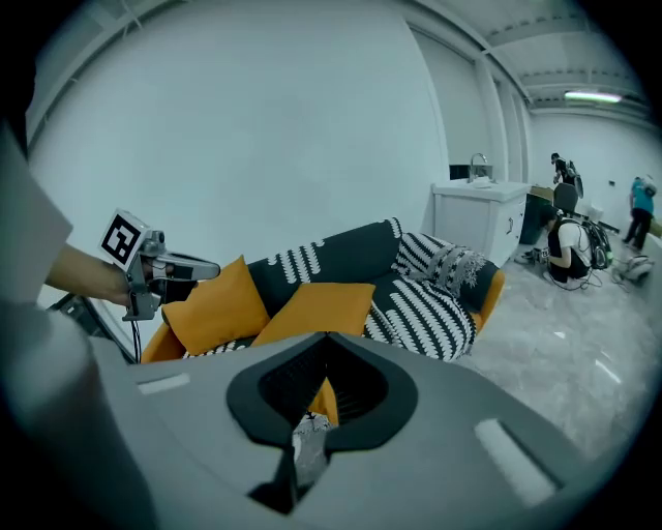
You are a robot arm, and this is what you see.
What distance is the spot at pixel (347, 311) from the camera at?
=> around 52.8 centimetres
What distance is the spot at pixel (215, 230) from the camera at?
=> around 66.6 centimetres
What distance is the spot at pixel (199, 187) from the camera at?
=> around 57.0 centimetres
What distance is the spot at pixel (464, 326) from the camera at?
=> around 45.5 centimetres
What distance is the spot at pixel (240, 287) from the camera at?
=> around 60.4 centimetres
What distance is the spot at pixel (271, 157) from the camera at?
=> around 62.3 centimetres
